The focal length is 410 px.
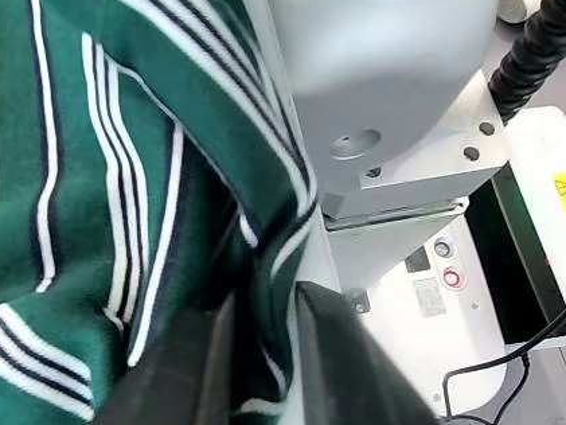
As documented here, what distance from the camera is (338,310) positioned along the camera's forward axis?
0.253 feet

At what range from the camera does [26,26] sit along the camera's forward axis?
115mm

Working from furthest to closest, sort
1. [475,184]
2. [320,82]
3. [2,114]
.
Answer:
[475,184]
[320,82]
[2,114]

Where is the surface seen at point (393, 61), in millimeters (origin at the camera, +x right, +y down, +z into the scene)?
(39, -53, 155)

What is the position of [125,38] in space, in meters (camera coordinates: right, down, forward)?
(-0.032, -0.035, 0.085)

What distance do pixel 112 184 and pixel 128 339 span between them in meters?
0.040

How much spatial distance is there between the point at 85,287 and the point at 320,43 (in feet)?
0.362

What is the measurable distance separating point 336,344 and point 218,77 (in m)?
0.054

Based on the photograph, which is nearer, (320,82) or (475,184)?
(320,82)

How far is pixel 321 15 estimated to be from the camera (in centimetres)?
14.3

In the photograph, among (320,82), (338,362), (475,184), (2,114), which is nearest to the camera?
(338,362)

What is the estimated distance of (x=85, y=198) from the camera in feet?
0.330

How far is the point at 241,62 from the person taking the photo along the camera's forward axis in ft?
0.273

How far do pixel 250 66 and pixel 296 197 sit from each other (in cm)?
2.8

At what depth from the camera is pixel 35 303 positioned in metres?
0.086

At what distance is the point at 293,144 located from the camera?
0.095 meters

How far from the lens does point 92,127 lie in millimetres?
107

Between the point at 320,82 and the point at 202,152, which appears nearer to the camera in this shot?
the point at 202,152

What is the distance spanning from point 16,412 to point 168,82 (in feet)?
0.246

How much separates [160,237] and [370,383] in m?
0.054

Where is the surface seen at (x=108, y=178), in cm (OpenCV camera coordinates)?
(-4.5, -0.9, 10.2)

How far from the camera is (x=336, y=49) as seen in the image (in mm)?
149
